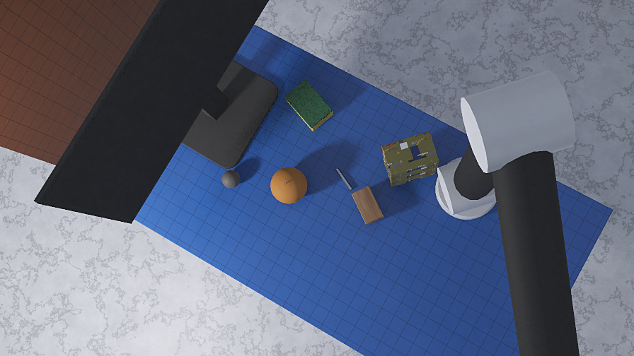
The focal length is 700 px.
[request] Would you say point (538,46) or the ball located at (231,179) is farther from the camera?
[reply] The farther one is point (538,46).
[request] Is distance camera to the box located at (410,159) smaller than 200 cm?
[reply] Yes
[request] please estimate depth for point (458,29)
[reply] Estimated at 218 cm.
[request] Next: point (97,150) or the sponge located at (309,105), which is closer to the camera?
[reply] The nearer one is point (97,150).
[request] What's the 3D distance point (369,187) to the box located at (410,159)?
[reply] Close to 16 cm.
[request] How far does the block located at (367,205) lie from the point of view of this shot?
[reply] Its depth is about 147 cm.
